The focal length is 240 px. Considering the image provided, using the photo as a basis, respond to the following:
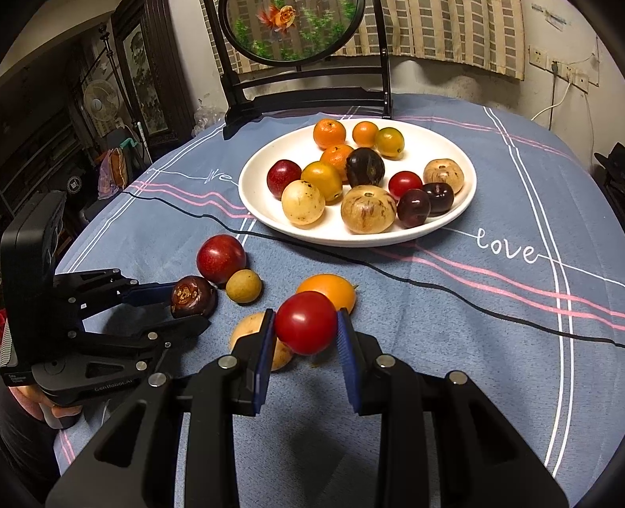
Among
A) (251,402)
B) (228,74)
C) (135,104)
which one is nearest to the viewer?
(251,402)

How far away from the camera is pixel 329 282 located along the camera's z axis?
0.495 feet

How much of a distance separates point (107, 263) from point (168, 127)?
1464 mm

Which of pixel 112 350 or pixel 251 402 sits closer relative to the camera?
pixel 251 402

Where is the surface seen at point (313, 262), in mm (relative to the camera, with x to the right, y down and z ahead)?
(0, 7, 197)

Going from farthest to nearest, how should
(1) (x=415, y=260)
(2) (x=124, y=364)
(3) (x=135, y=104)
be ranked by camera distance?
(3) (x=135, y=104) > (1) (x=415, y=260) > (2) (x=124, y=364)

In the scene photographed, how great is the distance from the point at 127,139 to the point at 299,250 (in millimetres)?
1978

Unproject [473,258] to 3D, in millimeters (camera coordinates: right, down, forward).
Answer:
(132, 4, 168)

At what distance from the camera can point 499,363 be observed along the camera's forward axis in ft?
0.363

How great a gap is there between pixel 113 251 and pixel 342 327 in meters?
0.349

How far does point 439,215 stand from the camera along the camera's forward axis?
0.609 feet

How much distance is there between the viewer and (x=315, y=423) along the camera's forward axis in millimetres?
116

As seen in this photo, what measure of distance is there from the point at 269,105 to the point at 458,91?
82.6 cm

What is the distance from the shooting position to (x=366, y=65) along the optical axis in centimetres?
74.8

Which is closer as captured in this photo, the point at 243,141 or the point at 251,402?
the point at 251,402

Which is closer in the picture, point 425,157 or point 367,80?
point 425,157

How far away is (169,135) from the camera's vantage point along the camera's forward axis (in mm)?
1283

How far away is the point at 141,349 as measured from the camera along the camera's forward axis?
0.114 meters

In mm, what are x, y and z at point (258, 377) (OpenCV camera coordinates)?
(-18, 41, 72)

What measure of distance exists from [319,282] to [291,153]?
0.226 m

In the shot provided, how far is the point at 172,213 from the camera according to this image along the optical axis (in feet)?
0.951

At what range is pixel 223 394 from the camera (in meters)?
0.060

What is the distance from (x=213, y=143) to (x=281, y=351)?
481 millimetres
